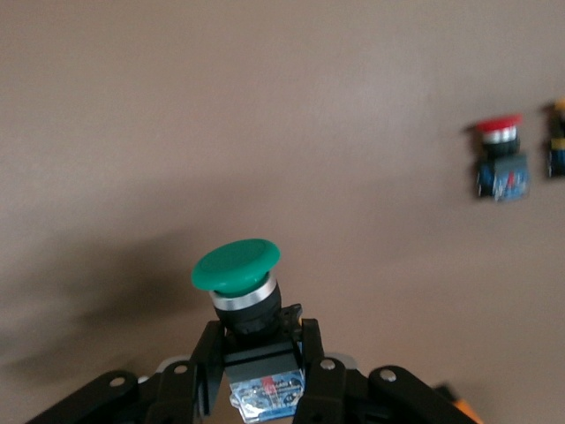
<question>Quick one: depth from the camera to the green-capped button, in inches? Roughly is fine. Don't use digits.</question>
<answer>Five inches</answer>
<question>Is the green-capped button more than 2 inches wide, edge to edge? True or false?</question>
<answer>False</answer>
